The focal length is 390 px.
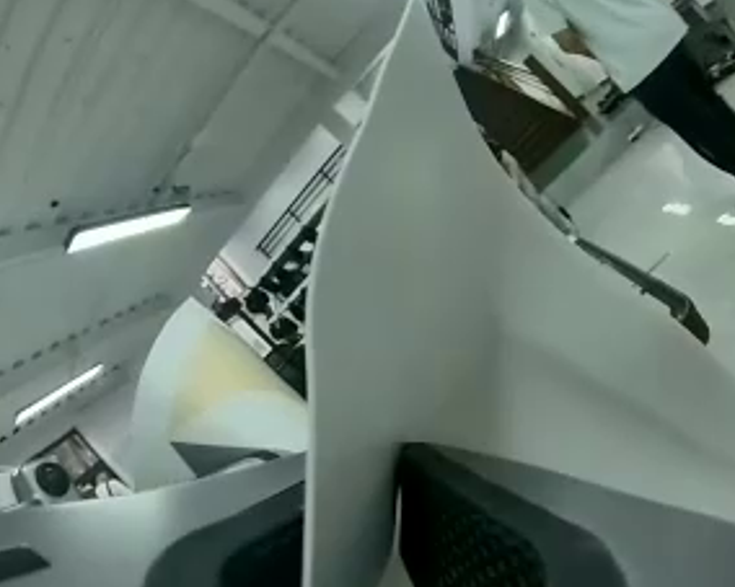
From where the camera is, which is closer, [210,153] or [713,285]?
[713,285]

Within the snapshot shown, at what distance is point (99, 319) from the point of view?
4300mm

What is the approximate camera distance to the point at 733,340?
1024 millimetres

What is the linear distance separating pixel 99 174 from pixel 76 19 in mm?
1295

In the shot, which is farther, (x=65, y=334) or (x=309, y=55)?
(x=65, y=334)

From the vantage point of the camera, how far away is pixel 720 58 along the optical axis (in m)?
2.259

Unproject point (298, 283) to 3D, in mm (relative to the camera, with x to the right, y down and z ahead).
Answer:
(-751, -109, 4279)

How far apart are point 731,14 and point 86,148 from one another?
5.265 metres

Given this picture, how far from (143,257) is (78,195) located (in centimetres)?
161.6

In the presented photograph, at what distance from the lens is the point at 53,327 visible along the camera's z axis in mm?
3534

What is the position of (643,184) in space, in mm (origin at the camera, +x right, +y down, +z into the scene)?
(2064, -777, 2467)

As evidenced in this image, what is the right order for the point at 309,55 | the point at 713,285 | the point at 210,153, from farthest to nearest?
the point at 210,153
the point at 309,55
the point at 713,285

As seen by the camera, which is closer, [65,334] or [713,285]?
[713,285]

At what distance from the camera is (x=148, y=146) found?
8.996ft

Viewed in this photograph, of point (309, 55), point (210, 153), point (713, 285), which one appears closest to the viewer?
point (713, 285)

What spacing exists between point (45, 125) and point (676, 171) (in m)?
4.006

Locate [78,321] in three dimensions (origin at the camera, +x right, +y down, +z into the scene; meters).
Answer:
(-3.213, 0.382, 3.912)

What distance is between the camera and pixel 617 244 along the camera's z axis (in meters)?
2.251

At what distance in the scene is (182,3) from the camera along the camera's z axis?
73.03 inches

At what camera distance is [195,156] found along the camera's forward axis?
3.378 metres

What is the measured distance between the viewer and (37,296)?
2.943 m

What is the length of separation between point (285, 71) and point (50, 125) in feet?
7.100

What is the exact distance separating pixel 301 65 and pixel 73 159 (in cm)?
224.7
